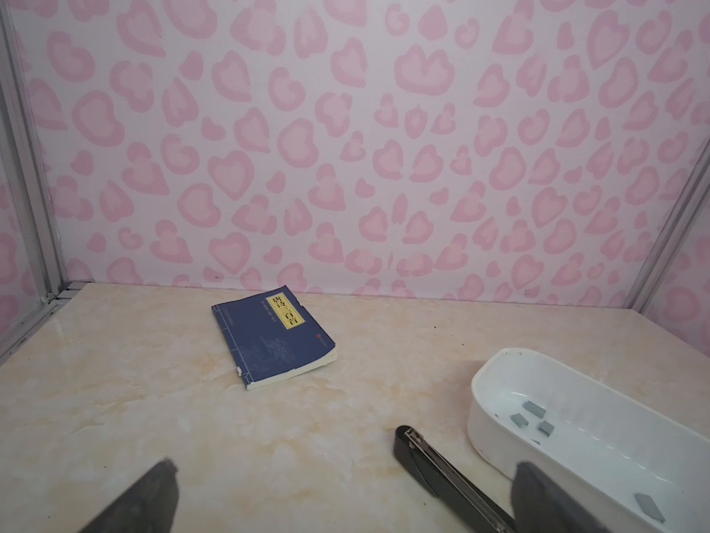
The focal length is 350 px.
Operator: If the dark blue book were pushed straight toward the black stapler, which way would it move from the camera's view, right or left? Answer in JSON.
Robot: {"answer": "right"}
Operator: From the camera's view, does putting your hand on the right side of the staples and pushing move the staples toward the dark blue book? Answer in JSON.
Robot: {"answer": "yes"}
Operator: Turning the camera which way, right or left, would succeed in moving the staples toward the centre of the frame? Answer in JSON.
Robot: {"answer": "right"}
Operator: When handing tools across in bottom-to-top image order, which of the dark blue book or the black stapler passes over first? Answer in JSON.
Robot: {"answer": "the black stapler"}
